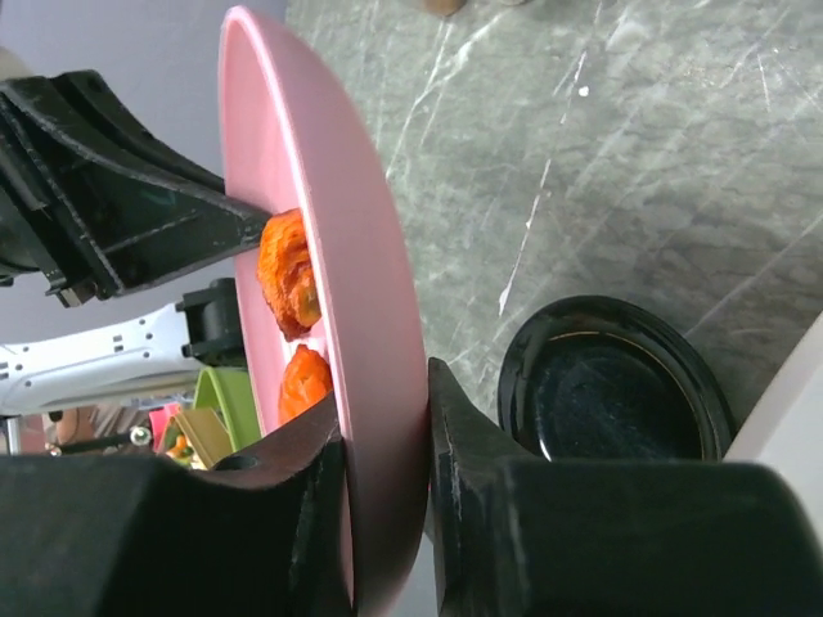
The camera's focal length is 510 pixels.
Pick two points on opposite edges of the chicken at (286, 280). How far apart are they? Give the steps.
True size ≈ 4.4 cm
Endpoints: (273, 216), (298, 337)
Size in the image = sqrt((298 - 273)^2 + (337 - 216)^2) = 124 px
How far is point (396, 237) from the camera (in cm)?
10.4
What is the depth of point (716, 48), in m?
0.228
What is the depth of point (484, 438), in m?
0.086
